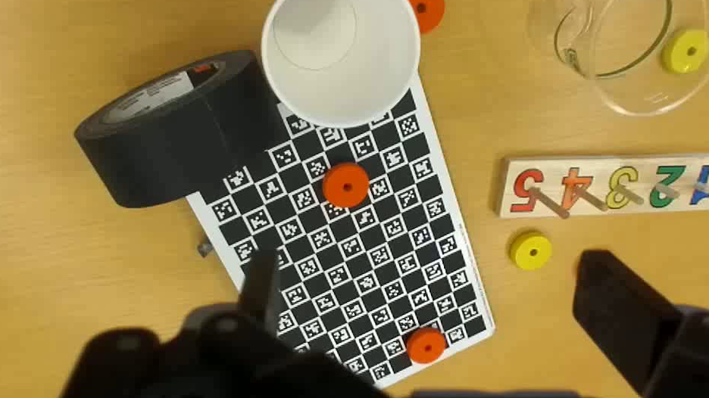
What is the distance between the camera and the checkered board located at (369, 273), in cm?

48.6 cm.

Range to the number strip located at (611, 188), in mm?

503 mm.

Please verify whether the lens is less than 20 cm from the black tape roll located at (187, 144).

No.

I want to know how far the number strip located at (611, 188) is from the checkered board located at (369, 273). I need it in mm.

227 mm.

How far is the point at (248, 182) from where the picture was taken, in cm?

42.4 cm.

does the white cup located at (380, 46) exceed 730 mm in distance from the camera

No.

